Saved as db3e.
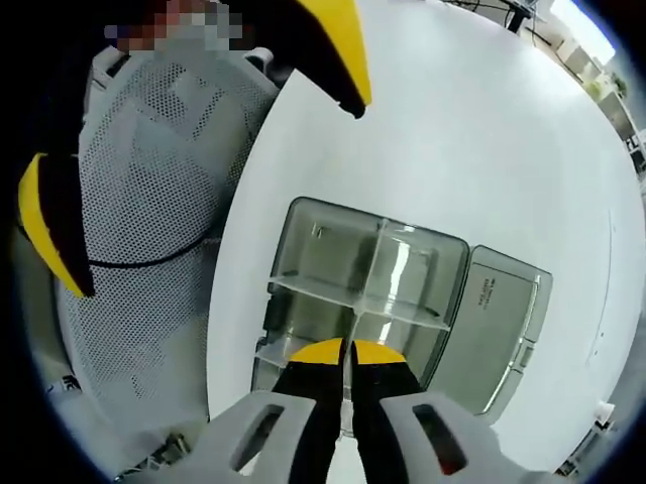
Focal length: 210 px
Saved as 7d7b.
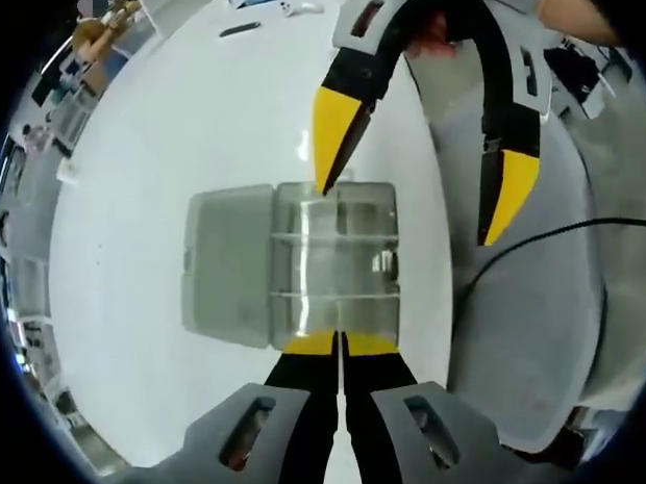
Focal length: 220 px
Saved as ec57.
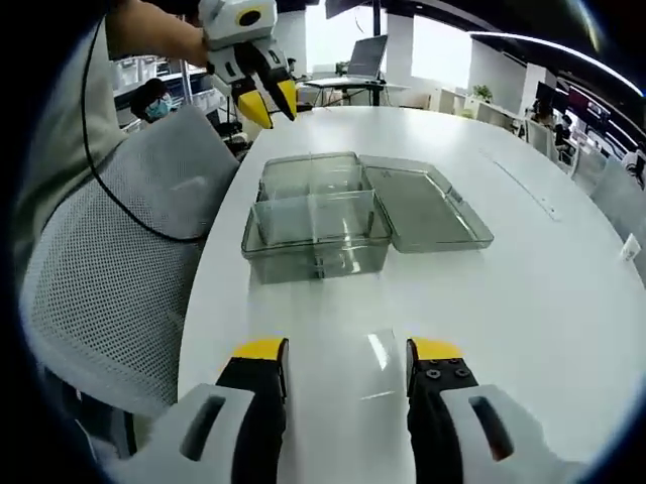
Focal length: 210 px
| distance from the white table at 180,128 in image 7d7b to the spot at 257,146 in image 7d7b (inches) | 7.1 |
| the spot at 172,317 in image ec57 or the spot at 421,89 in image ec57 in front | spot at 172,317 in image ec57 |
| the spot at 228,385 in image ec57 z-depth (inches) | 2.4 |
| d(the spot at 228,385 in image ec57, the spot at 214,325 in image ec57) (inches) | 4.5 |
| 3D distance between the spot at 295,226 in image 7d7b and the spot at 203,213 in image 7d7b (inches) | 4.5 |
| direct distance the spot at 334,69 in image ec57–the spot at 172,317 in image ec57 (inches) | 117.0 |
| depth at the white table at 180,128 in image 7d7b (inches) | 11.5 |
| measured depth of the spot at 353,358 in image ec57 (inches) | 5.5 |
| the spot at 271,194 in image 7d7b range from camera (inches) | 8.7 |
